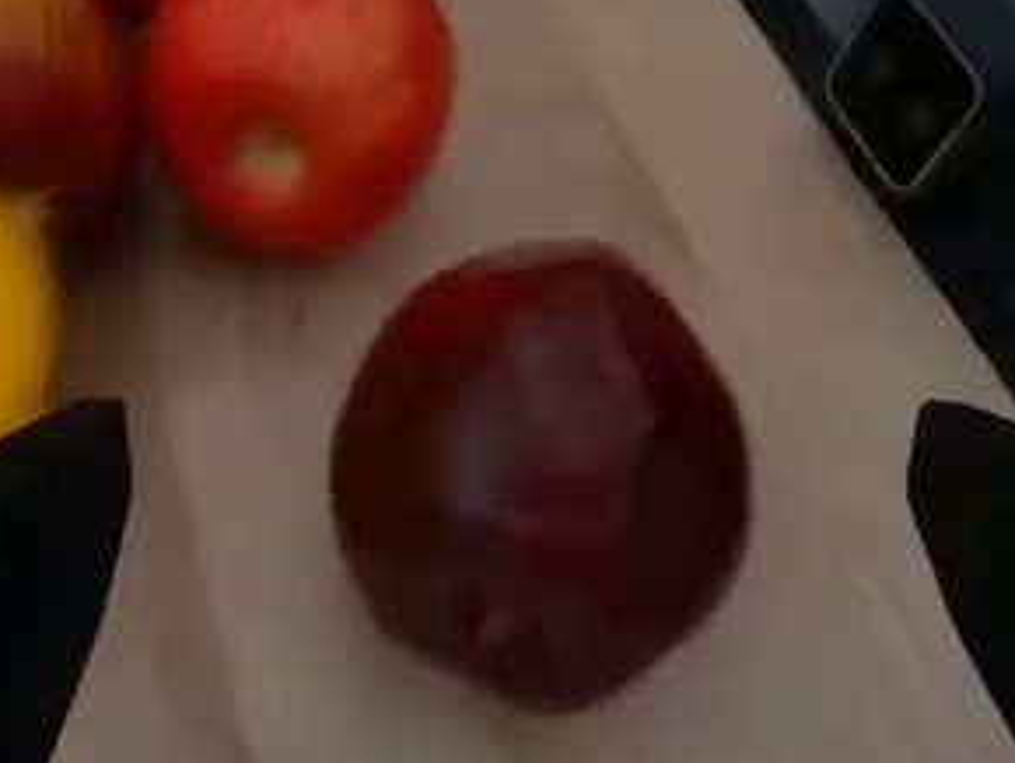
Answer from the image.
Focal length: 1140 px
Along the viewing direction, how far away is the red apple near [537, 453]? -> 7.3 inches
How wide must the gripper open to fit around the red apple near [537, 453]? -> 2.9 inches
